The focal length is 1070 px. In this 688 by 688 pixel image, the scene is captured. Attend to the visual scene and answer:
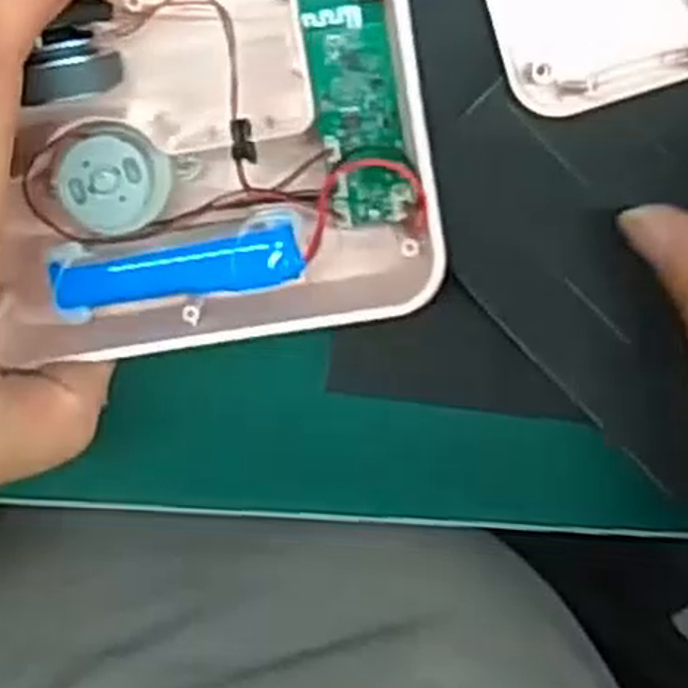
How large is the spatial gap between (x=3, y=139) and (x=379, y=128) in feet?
0.371

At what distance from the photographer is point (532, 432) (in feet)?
1.148

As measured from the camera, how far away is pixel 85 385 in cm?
26.8

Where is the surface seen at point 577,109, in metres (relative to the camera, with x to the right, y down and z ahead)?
(0.069, -0.070, 0.317)

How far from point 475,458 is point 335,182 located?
0.358ft

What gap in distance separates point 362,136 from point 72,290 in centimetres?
8.9

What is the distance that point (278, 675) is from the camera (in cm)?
29.8

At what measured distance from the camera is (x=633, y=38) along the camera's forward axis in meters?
0.316

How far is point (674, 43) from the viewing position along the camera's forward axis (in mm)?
316

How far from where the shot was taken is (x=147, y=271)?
284mm

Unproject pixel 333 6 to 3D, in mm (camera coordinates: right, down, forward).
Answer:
(-3, -91, 279)

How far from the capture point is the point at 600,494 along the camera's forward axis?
0.350 m

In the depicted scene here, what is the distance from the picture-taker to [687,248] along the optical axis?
11.80 inches

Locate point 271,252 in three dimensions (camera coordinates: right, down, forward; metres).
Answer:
(-0.019, -0.025, 0.284)

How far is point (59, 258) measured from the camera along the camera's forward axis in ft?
0.923
